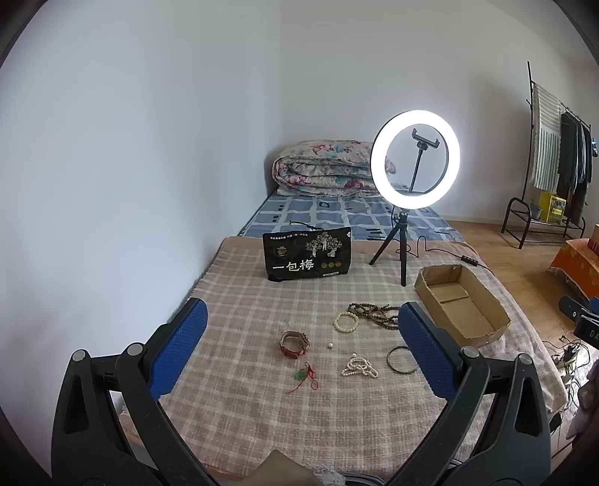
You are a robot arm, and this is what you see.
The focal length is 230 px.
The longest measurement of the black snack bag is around 23.8 centimeters.
